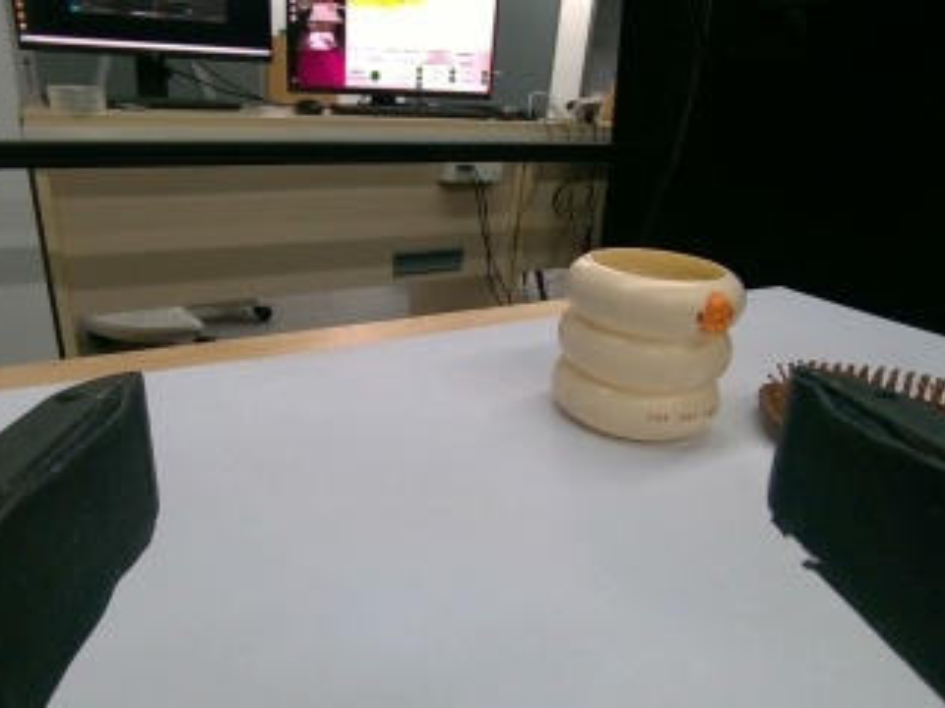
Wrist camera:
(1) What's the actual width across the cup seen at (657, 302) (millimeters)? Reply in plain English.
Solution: Side to side, the width of the cup seen at (657, 302) is about 97 millimeters.
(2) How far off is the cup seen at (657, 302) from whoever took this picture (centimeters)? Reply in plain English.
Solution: The camera sees the cup seen at (657, 302) at a depth of 34.3 centimeters.
